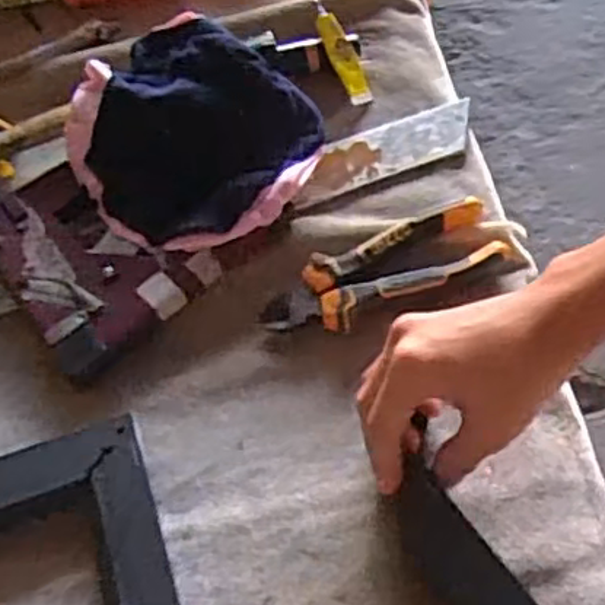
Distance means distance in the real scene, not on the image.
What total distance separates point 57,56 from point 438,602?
16.65 inches

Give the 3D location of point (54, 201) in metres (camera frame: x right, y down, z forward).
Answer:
(-0.152, -0.062, 0.543)

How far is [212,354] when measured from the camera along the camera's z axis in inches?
20.37

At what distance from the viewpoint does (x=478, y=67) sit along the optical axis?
1680 mm

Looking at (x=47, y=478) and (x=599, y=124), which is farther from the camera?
(x=599, y=124)

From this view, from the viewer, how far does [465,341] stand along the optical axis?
42.7cm

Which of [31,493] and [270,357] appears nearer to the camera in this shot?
[31,493]

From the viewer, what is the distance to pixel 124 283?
518mm

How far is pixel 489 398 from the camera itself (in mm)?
433

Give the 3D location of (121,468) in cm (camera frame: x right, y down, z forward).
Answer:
(-9.3, 8.5, 47.3)

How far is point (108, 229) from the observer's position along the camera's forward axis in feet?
1.752

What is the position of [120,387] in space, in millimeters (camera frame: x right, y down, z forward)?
(-102, 46, 506)

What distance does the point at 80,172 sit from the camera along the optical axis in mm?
544

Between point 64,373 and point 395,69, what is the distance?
0.309m

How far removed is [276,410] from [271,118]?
0.180 m

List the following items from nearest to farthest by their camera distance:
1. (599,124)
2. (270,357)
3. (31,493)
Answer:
1. (31,493)
2. (270,357)
3. (599,124)

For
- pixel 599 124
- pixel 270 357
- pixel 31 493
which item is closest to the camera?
pixel 31 493

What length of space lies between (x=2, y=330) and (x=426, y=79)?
0.331 metres

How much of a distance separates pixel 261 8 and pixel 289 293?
0.240 metres

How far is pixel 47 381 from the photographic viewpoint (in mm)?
507

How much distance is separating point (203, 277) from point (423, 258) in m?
0.133

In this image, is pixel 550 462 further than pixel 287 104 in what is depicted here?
No

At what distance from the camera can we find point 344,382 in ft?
1.685
